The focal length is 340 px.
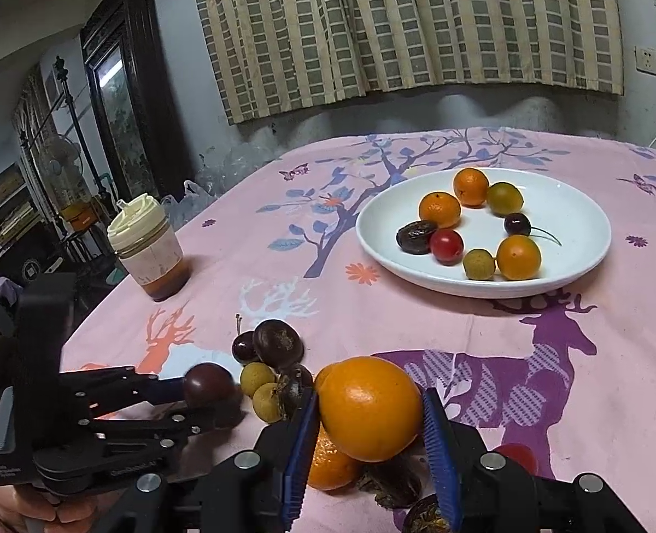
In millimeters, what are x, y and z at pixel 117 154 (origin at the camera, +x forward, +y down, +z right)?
(1552, -661, -1192)

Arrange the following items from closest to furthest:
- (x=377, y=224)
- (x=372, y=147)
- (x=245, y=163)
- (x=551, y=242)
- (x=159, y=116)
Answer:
(x=551, y=242) < (x=377, y=224) < (x=372, y=147) < (x=245, y=163) < (x=159, y=116)

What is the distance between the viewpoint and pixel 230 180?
50.48 inches

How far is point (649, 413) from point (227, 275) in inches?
16.53

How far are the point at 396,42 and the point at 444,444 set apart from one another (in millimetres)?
1025

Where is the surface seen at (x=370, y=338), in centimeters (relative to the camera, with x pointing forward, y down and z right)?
(24.4, 5.3, 3.2)

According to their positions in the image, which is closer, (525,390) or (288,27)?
(525,390)

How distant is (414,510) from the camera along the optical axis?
12.0 centimetres

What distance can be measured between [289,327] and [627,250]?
13.02 inches

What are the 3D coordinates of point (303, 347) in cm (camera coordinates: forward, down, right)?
(25.5, 6.2, -2.0)

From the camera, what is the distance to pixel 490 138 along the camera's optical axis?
541mm

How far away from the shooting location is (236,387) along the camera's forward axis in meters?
0.235

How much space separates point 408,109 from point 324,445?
1.126m

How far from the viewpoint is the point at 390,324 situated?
0.821ft

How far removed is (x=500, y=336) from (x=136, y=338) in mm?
374

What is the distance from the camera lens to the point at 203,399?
0.206 metres

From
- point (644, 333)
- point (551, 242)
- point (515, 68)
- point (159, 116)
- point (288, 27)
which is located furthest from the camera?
point (159, 116)

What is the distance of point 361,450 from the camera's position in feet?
0.341

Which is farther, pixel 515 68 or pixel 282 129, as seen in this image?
pixel 282 129

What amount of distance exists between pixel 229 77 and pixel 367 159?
969 mm

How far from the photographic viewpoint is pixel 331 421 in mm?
109

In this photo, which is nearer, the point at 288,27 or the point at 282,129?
the point at 288,27

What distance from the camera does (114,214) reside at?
76.22 inches
